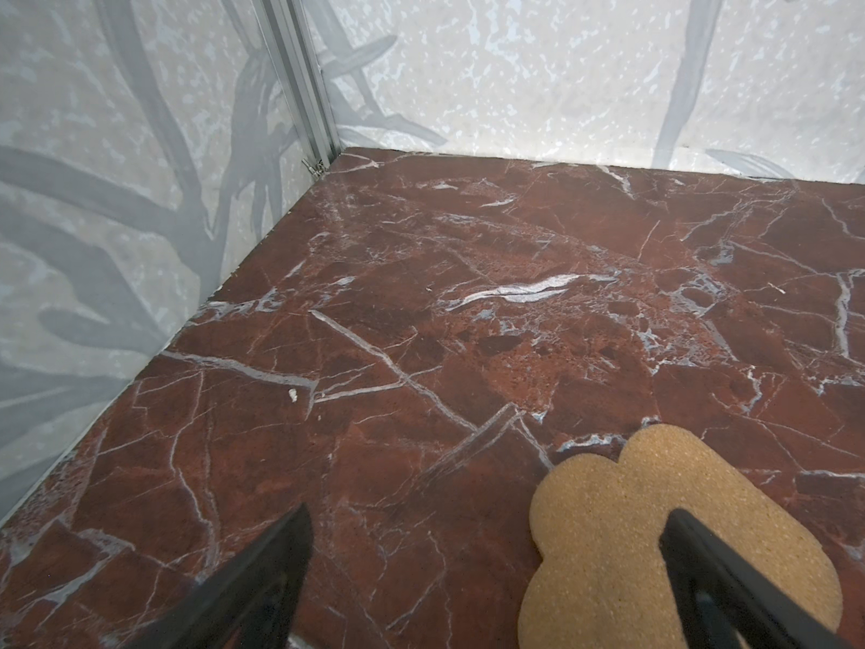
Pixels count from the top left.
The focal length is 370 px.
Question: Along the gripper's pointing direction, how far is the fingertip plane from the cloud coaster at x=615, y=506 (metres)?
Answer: roughly 0.049 m

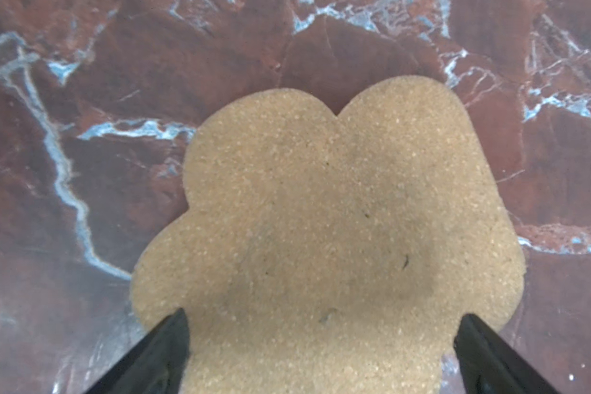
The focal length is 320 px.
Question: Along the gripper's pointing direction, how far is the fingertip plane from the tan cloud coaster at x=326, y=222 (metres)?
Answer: roughly 0.021 m

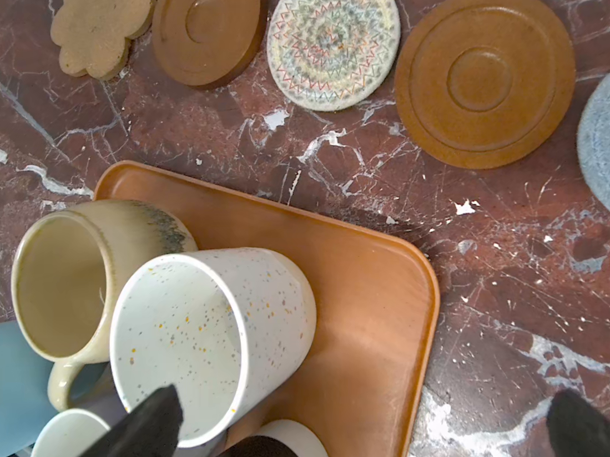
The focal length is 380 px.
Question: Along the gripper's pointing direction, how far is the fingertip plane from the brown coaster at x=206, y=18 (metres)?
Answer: roughly 0.285 m

